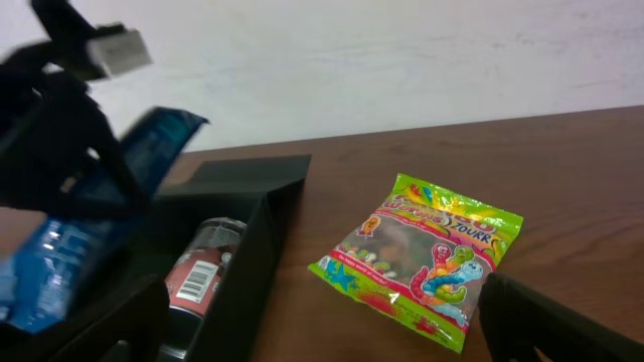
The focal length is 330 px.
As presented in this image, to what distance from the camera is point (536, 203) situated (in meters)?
0.37

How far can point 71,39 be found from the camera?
0.19m

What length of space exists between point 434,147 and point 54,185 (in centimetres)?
48.5

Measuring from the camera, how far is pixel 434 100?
573mm

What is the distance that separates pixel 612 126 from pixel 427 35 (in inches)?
12.77

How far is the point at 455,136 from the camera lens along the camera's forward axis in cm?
55.1

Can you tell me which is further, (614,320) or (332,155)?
(332,155)

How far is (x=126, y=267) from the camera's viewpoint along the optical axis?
367 mm

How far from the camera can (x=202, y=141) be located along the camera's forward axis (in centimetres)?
63.6

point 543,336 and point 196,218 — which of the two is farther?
point 196,218

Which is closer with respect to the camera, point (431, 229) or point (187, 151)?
point (431, 229)

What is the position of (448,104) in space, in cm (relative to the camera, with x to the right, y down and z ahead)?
(22.9, -13.3, 57.6)

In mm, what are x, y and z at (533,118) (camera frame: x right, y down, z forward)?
(378, -108, 569)

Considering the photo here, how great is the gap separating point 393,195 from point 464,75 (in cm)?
29.8

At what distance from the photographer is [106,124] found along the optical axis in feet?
0.62

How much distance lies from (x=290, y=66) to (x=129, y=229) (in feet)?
1.35

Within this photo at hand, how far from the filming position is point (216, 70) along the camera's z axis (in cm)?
56.8

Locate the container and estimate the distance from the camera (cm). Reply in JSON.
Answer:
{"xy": [252, 231], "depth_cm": 27.5}
